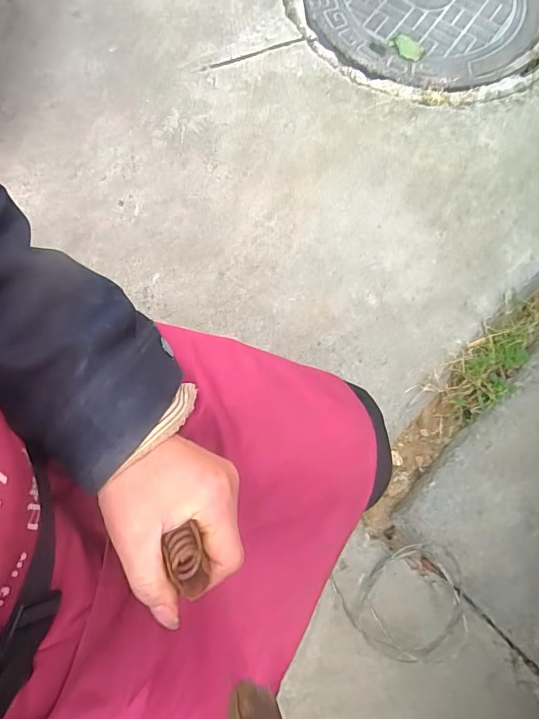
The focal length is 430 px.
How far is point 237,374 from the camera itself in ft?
1.417

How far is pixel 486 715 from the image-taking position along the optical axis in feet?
2.330

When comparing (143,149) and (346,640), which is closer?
(346,640)

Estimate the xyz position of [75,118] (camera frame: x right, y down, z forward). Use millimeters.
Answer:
(-419, -522, 862)

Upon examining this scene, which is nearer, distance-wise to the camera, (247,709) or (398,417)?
(247,709)

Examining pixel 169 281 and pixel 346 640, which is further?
pixel 169 281

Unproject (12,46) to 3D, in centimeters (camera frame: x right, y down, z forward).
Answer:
(-56.9, -69.5, 86.1)

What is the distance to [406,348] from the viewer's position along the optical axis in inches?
31.55

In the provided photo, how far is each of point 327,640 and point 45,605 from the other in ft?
1.815

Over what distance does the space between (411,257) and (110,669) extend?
77.1cm

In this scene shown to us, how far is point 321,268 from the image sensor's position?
2.719 feet

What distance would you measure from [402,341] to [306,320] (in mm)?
177

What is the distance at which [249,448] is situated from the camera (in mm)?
408

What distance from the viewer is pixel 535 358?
32.01 inches

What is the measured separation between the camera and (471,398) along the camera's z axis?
799mm

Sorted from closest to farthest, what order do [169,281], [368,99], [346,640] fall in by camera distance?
[346,640] < [169,281] < [368,99]

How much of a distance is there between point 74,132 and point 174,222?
31.0 cm

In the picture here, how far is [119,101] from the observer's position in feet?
2.839

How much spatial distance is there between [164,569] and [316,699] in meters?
0.584

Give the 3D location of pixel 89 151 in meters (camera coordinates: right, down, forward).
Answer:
(-0.378, -0.435, 0.841)

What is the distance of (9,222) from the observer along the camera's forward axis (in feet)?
0.962

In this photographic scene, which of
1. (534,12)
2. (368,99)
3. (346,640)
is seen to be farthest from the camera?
(534,12)

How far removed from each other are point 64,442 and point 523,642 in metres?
0.772
